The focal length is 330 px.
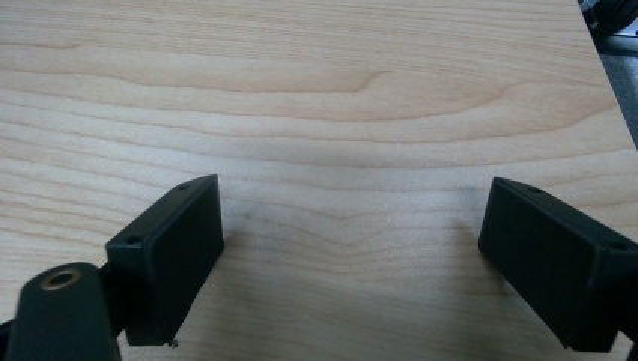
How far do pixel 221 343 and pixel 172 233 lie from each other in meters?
0.054

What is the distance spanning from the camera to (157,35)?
16.8cm

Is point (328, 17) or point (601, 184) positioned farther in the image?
point (328, 17)

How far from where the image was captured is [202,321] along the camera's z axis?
101 mm

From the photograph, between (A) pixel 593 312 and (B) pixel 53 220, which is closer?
(A) pixel 593 312

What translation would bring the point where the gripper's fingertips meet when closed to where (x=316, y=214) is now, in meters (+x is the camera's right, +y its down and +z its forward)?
(-0.009, 0.004, 0.012)

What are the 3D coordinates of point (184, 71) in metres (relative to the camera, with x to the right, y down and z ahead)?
(-0.064, -0.053, 0.157)

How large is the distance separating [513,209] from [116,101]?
0.531 feet

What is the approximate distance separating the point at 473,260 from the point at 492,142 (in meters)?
0.053

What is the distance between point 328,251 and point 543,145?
0.101 metres

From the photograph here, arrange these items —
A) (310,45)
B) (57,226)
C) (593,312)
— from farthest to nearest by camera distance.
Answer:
(310,45), (57,226), (593,312)

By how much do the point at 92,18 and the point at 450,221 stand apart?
20.6 cm

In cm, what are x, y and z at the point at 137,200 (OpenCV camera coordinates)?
(-6.9, 0.7, 12.5)

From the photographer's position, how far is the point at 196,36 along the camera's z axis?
0.549ft

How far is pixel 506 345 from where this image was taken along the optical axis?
90mm

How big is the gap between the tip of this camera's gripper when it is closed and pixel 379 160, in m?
0.032

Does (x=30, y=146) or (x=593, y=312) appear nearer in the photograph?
(x=593, y=312)

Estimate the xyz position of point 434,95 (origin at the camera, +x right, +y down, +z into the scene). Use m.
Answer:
(0.054, -0.040, 0.150)

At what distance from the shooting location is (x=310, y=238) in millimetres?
120

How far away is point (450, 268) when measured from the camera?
11.5 cm

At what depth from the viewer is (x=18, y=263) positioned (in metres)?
0.114

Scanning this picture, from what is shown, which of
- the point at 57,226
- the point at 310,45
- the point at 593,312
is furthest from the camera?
the point at 310,45

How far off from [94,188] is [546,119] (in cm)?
19.2

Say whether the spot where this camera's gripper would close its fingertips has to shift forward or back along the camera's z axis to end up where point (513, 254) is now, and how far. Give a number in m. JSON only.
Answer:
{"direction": "back", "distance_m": 0.031}

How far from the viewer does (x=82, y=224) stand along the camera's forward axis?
120 millimetres

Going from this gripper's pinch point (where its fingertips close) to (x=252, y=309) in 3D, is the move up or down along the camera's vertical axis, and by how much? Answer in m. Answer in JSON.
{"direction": "down", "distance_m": 0.035}

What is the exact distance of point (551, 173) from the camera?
13.1 centimetres
